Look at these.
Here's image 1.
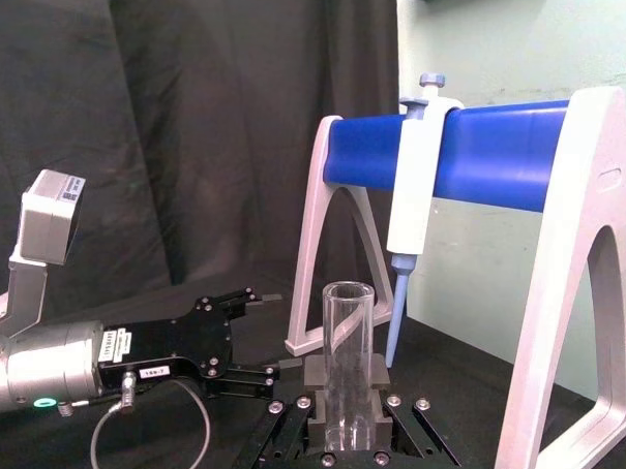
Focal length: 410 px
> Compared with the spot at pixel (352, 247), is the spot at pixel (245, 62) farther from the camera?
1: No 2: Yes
1
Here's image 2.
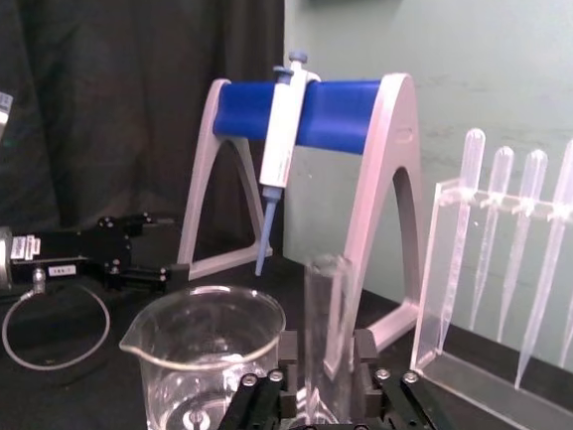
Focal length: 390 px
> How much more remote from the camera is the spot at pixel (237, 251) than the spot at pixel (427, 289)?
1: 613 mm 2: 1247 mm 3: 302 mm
3
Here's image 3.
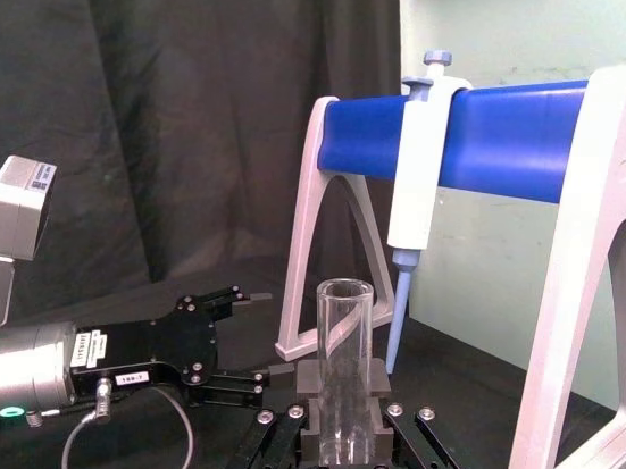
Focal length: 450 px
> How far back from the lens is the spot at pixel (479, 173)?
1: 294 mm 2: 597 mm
1
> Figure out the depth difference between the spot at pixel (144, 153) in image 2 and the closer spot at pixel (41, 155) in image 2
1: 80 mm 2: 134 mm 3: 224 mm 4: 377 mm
2
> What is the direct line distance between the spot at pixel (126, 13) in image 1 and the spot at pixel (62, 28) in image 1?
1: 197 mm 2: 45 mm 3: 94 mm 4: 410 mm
3
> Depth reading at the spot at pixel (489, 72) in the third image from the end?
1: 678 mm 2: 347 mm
1
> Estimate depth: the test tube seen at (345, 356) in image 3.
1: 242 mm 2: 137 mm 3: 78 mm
2
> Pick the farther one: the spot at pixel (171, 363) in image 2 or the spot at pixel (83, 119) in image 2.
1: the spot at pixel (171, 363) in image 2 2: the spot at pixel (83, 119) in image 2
2
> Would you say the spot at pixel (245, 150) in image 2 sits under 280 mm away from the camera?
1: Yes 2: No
2
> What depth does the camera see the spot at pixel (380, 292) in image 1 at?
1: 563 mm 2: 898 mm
1
